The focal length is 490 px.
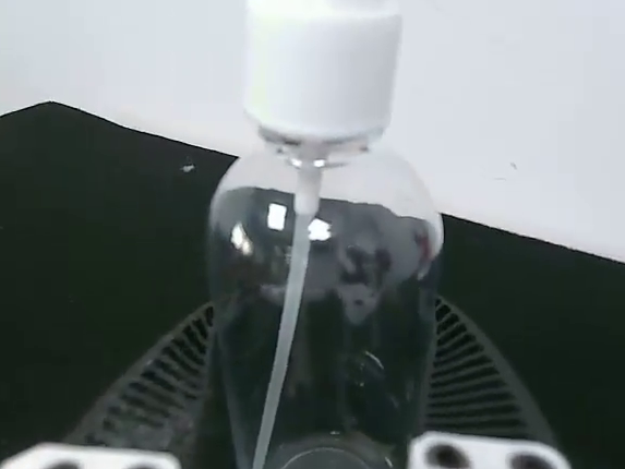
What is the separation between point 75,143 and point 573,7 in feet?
0.926

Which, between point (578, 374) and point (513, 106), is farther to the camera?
point (513, 106)

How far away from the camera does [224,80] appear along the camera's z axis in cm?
30.8

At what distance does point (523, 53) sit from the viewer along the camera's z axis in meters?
0.217

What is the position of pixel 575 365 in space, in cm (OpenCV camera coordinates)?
(9.2, 4.6, 17.6)

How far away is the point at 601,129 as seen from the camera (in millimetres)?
215

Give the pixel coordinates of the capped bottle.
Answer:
(324, 280)

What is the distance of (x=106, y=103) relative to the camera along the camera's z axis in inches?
14.97

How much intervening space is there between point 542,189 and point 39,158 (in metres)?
0.284

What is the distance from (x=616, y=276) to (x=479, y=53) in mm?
114

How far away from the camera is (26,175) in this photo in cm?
28.5

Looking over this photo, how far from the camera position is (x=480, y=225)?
243mm

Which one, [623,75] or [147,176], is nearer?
[623,75]

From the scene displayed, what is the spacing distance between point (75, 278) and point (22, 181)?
0.333 ft

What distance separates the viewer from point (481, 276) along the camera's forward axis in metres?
0.213

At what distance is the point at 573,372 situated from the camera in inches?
6.83

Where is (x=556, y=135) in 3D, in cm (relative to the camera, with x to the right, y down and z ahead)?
(11.1, -4.5, 22.6)
